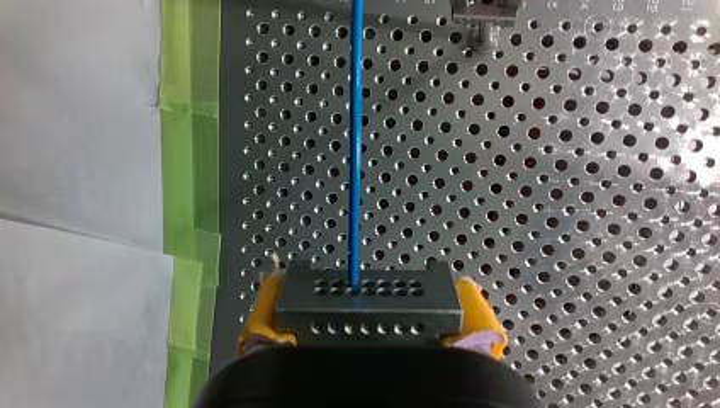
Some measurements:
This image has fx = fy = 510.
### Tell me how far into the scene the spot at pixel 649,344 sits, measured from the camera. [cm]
It's 36.3 cm away.

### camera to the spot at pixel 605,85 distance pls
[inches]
It's about 13.2 in away.

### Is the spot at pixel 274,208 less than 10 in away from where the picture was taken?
No

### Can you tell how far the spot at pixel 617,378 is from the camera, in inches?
Looks like 14.6 in.

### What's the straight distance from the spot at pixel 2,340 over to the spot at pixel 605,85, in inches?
They're about 23.0 in apart.

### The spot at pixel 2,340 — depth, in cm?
Looks like 51.0 cm.

